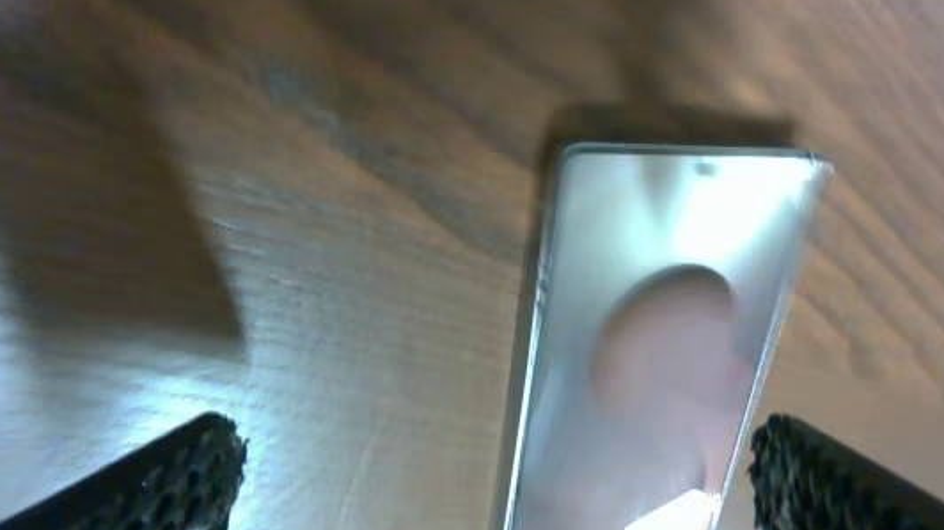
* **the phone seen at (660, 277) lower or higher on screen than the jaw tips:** Higher.
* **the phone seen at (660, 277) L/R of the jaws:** Right.
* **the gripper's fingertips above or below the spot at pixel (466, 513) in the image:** Above.
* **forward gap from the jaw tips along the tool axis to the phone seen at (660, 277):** 4.9 centimetres.
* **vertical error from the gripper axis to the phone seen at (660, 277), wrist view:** Up: 0.5 centimetres.
